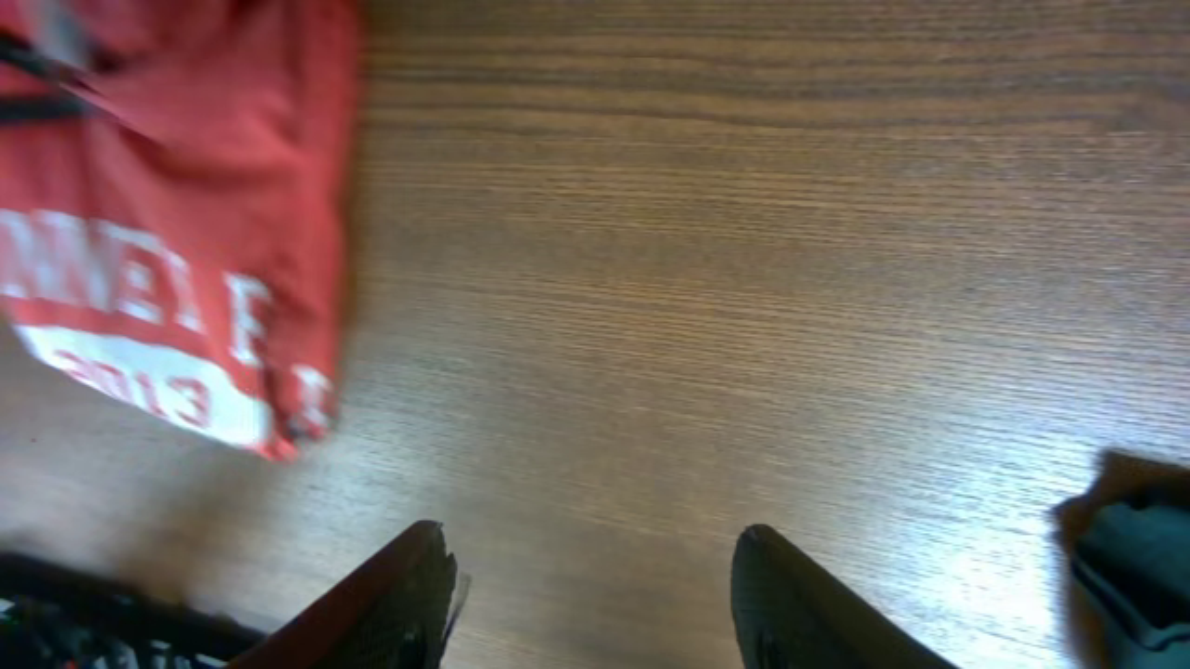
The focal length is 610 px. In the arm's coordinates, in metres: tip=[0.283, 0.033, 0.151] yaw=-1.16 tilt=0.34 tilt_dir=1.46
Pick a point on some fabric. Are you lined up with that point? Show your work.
Fabric: pixel (171, 225)
Where the gripper would land: (710, 320)
Gap right in the picture ≈ -0.237 m
Gap up in the picture ≈ 0.034 m
Picture right, in the arm's axes = (cos(yaw), sin(yaw)) = (cos(-1.16), sin(-1.16)) = (0.399, -0.917)
Picture up, in the arm's axes = (-sin(yaw), cos(yaw)) = (0.917, 0.399)
Move = gap right * picture right + gap up * picture up = -0.237 * (0.399, -0.917) + 0.034 * (0.917, 0.399) = (-0.063, 0.231) m
Target = tip + move = (0.283, 0.033) + (-0.063, 0.231) = (0.220, 0.264) m
Length of the move = sqrt((-0.063)^2 + 0.231^2) = 0.239 m
Lined up (within 0.02 m)? 0.239 >= 0.02, so no
